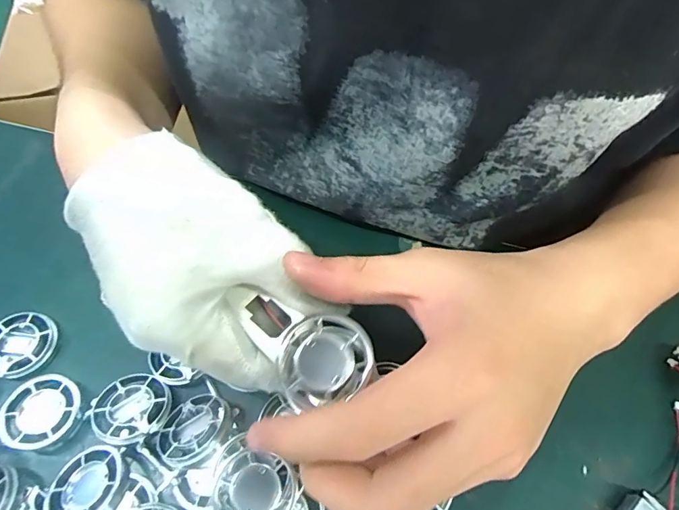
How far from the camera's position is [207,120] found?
0.28 metres

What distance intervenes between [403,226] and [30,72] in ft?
3.30

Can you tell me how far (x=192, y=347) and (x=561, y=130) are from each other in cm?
18.7

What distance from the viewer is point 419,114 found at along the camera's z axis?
224 mm

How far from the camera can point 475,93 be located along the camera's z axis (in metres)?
0.20

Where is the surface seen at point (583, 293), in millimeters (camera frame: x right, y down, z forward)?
(105, 17, 192)

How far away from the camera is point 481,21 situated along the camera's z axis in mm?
172

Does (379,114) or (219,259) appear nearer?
(219,259)

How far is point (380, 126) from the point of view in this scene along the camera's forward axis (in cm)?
24.3

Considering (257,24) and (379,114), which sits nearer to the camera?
(257,24)

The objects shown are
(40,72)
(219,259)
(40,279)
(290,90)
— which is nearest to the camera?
(219,259)

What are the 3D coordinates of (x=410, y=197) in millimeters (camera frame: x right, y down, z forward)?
(42, -33, 268)

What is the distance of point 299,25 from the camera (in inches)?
7.77

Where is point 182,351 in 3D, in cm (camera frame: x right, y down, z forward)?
(-6.1, 3.7, 18.2)

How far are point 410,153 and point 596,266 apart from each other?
4.13 inches

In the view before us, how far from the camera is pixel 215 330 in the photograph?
0.19 metres

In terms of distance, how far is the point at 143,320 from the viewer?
0.18m

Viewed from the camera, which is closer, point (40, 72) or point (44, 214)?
point (44, 214)

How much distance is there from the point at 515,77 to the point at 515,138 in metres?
0.04

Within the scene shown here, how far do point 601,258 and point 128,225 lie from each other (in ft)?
0.68

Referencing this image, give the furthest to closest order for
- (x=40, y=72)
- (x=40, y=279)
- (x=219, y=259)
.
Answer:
(x=40, y=72) > (x=40, y=279) > (x=219, y=259)

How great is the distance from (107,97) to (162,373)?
0.15 m

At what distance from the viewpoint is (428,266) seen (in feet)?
0.61
